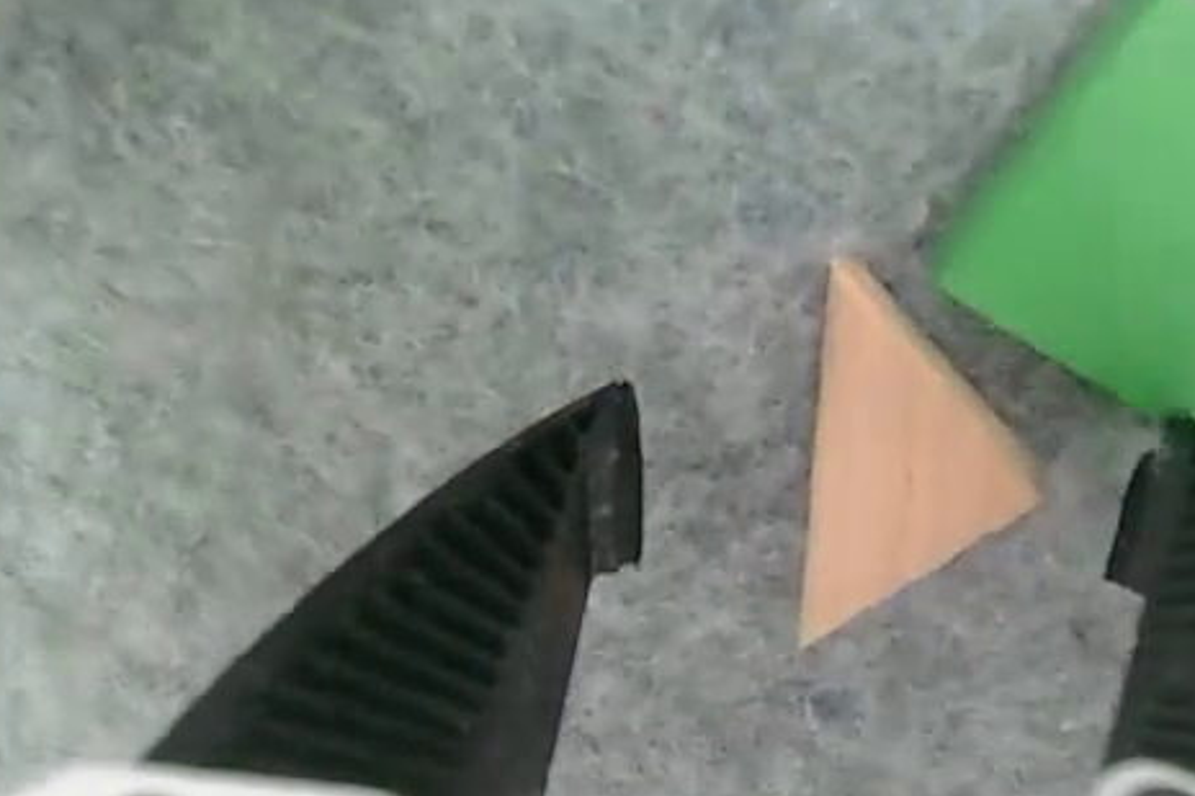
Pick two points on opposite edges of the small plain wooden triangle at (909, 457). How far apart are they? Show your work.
Physical span ≈ 2.5 cm
Edges: (812, 450), (1035, 467)
Span in the image = √((1035 − 812)² + (467 − 450)²) = 224 px
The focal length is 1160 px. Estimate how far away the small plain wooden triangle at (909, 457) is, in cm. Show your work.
Depth = focal length × physical span / span in the image = 1160 × 2.5 / 224 = 12.9 cm
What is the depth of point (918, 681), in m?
0.143
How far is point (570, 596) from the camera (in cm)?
11.0
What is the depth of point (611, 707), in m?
0.151
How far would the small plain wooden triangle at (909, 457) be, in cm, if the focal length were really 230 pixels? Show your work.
Depth = focal length × physical span / span in the image = 230 × 2.5 / 224 = 2.6 cm
